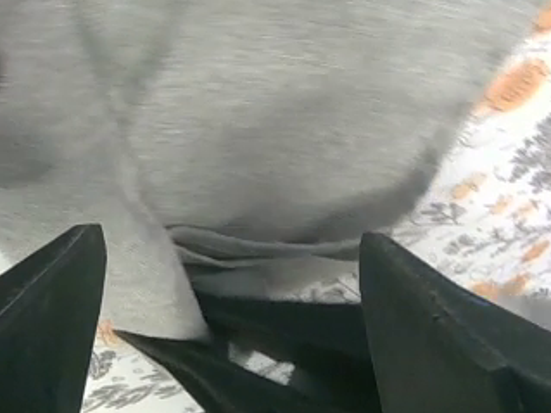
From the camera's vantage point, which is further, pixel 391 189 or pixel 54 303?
pixel 391 189

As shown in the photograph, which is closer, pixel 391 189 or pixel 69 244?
pixel 69 244

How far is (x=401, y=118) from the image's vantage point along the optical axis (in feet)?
0.94

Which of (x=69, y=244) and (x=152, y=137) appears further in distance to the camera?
(x=152, y=137)

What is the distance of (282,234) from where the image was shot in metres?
0.31

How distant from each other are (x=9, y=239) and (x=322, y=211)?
144 mm

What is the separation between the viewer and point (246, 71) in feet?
0.75

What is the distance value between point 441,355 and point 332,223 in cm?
22.7

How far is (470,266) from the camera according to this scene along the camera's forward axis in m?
0.44

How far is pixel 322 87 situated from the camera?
25.3 cm

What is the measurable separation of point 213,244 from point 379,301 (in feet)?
0.53

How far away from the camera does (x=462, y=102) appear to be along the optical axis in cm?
30.1

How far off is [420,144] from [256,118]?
9.4 cm

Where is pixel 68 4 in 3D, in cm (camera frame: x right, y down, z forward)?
(-5.4, -5.3, 17.2)

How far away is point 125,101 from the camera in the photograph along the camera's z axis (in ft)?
0.70

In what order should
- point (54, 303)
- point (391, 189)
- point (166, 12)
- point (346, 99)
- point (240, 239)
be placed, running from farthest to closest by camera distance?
point (391, 189) > point (240, 239) > point (346, 99) > point (166, 12) > point (54, 303)

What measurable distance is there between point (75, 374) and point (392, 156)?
0.21 meters

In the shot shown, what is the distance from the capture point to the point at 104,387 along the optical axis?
34.2 cm

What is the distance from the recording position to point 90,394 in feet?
1.12

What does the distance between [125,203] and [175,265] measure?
0.04m

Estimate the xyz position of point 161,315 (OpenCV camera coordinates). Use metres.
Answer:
(-0.042, 0.039, 0.249)

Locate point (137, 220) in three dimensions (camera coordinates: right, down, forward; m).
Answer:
(-0.046, 0.004, 0.223)

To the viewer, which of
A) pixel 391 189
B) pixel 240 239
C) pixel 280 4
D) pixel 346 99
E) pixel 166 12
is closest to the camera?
pixel 166 12
